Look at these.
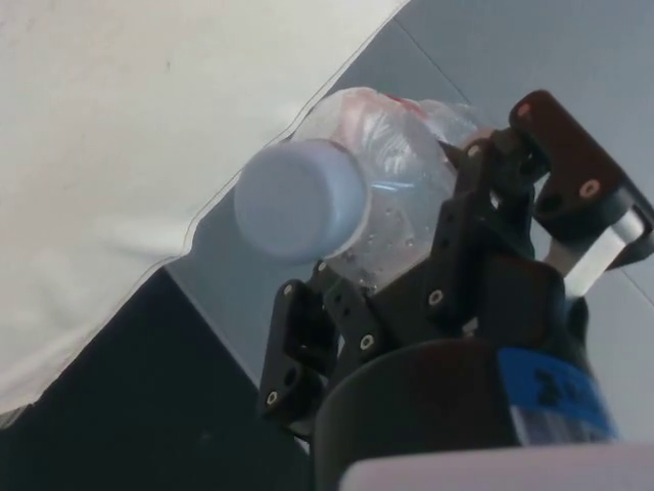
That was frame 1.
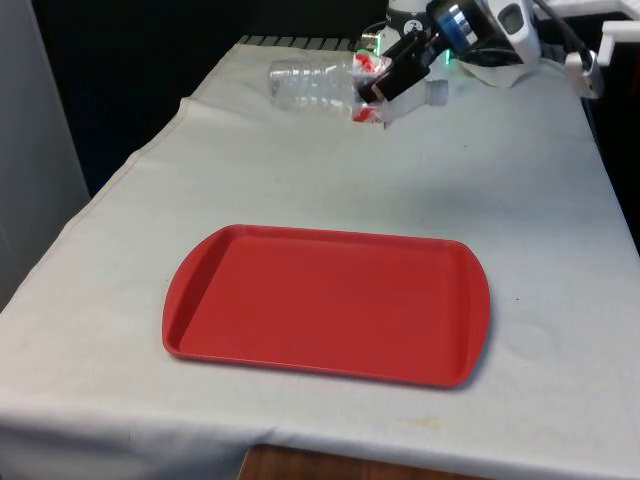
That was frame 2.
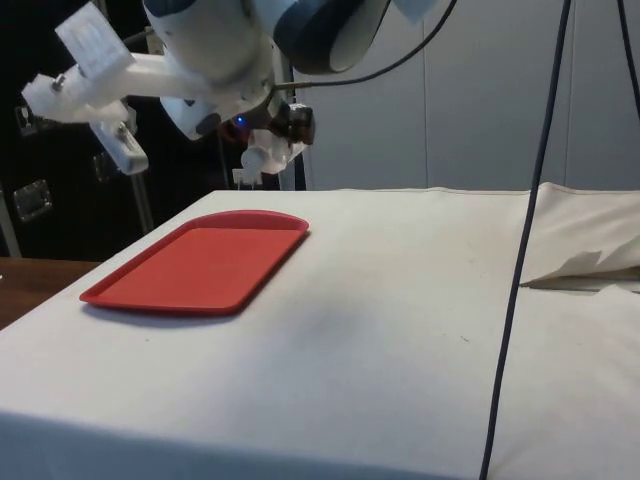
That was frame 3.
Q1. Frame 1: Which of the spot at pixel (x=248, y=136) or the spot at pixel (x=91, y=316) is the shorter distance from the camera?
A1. The spot at pixel (x=248, y=136)

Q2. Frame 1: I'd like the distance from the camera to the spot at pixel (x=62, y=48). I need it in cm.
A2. 37.8 cm

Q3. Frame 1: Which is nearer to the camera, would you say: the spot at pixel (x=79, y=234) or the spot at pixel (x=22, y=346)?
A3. The spot at pixel (x=79, y=234)

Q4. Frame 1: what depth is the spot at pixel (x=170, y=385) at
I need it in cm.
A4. 129.3 cm

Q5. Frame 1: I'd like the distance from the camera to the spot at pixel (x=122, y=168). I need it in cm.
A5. 55.0 cm

